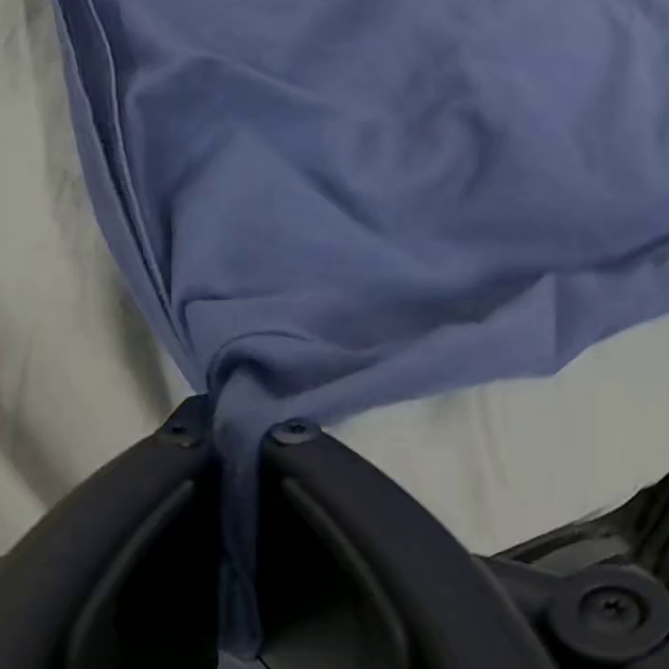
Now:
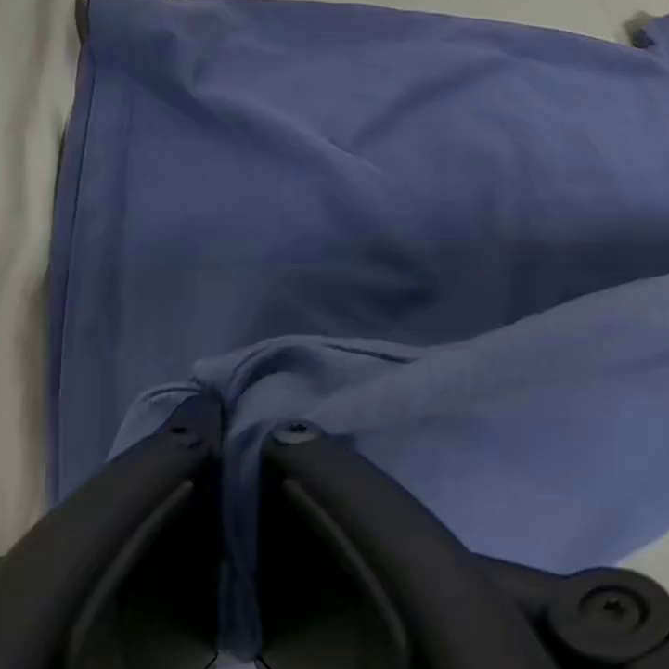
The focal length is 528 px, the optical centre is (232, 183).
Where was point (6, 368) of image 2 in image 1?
out of view
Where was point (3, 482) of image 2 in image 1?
out of view
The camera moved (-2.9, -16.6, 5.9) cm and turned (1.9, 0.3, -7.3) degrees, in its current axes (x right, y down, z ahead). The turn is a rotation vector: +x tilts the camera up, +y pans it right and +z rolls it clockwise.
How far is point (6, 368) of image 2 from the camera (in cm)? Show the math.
In image 1: out of view, so can't triangulate
Depth by eye ~ 17.5 cm
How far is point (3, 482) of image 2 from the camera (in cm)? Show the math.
In image 1: out of view, so can't triangulate
Depth by eye ~ 15.5 cm
